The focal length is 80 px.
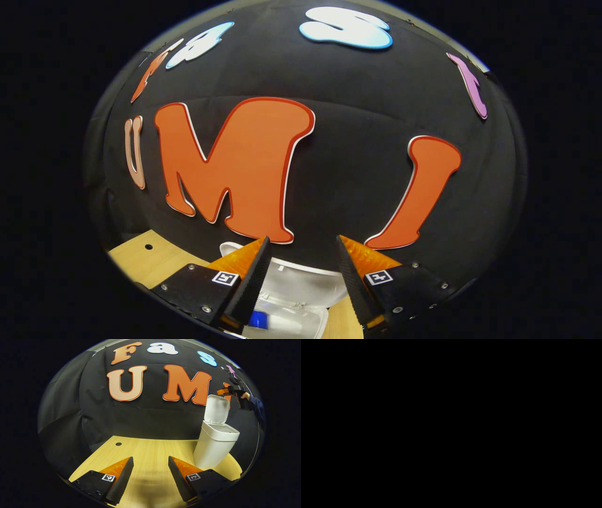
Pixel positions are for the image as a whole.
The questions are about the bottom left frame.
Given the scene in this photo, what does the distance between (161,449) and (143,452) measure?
13.8cm

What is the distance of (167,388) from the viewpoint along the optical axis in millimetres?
428

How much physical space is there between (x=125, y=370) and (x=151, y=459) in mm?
704

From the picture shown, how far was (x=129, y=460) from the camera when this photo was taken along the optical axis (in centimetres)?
12.6

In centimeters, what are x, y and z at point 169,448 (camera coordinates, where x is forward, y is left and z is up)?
(54.4, -14.4, -22.0)

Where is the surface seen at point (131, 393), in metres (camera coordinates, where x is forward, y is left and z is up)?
(0.462, 0.123, 0.226)

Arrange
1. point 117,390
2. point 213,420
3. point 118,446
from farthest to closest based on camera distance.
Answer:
point 118,446
point 117,390
point 213,420

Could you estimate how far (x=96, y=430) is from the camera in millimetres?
588

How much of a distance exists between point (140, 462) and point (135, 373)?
65.0cm

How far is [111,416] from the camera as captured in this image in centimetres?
56.6

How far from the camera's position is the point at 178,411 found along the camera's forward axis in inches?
19.55

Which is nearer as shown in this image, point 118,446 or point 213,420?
point 213,420

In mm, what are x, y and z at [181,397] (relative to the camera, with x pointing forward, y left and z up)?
(448, -206, 192)

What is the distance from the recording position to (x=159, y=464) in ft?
1.305

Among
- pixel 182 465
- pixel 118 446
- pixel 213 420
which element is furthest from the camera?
pixel 118 446

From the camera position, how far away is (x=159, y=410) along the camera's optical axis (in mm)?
507

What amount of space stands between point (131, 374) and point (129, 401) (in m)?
0.225

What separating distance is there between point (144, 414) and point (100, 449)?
0.477 meters

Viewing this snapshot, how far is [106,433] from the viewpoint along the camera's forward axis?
25.66 inches

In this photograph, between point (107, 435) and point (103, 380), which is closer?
point (103, 380)

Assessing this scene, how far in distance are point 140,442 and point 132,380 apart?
548 millimetres

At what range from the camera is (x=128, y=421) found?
1.912 ft
